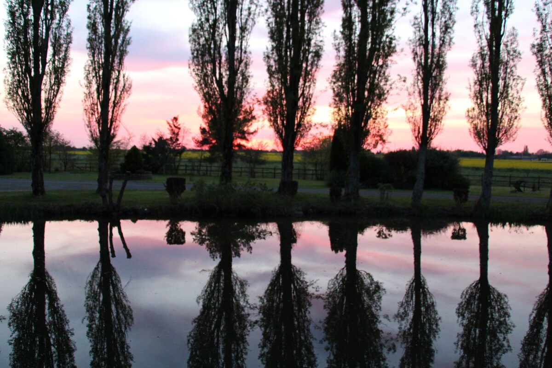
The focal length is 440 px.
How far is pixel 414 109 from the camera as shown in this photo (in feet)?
51.5

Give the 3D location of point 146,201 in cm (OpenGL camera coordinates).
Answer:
(-460, -62, -1553)

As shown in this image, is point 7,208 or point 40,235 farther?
point 7,208

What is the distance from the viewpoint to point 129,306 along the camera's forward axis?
6004 millimetres

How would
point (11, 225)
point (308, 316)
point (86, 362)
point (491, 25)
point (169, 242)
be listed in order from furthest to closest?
point (491, 25)
point (11, 225)
point (169, 242)
point (308, 316)
point (86, 362)

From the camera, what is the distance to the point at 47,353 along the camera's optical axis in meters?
4.62

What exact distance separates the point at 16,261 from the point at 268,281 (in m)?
4.92

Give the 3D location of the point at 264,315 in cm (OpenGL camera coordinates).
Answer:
(-16, -176, -585)

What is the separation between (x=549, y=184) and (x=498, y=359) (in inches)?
1198

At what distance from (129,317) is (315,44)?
13600 mm

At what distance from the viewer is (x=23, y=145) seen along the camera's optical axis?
3606 cm

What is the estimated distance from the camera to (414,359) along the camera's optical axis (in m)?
4.62

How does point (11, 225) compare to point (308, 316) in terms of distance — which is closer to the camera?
point (308, 316)

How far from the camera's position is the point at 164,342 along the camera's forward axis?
4867mm

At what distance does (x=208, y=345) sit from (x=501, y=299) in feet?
15.0

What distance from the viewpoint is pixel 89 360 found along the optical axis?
4.46 metres

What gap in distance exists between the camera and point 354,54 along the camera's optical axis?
1550 cm

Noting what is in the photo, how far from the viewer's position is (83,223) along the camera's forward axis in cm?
1279

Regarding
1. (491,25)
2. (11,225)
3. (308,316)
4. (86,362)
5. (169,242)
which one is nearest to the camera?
(86,362)

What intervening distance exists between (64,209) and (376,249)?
400 inches

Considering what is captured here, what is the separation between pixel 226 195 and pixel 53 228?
5.16m

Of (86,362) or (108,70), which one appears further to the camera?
(108,70)

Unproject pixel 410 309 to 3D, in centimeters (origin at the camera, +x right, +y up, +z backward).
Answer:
(189, -177, -614)
